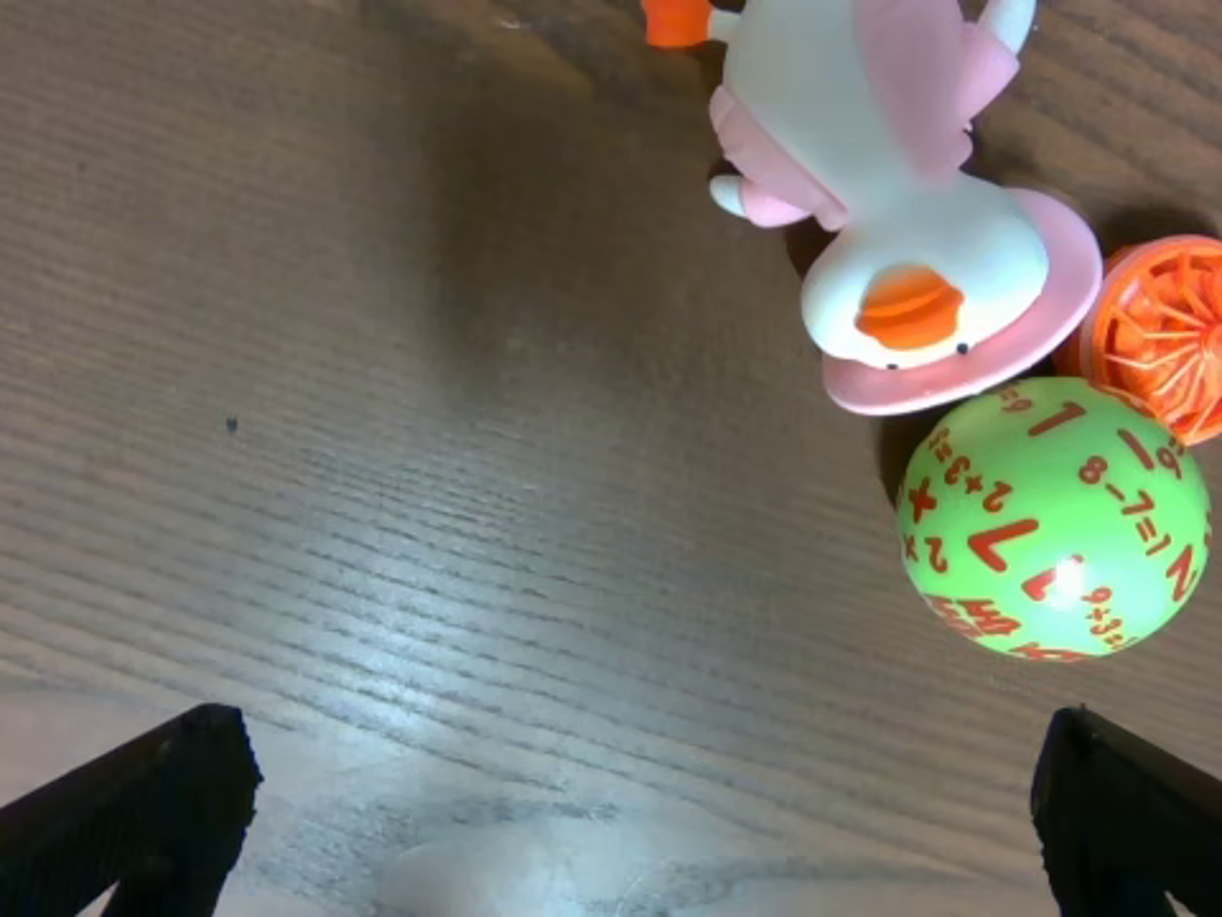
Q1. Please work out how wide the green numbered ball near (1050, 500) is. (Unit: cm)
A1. 6.2 cm

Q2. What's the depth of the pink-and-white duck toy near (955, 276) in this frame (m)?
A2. 0.167 m

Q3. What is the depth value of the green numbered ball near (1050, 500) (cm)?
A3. 16.6 cm

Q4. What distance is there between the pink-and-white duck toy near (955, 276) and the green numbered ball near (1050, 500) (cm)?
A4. 4.9 cm

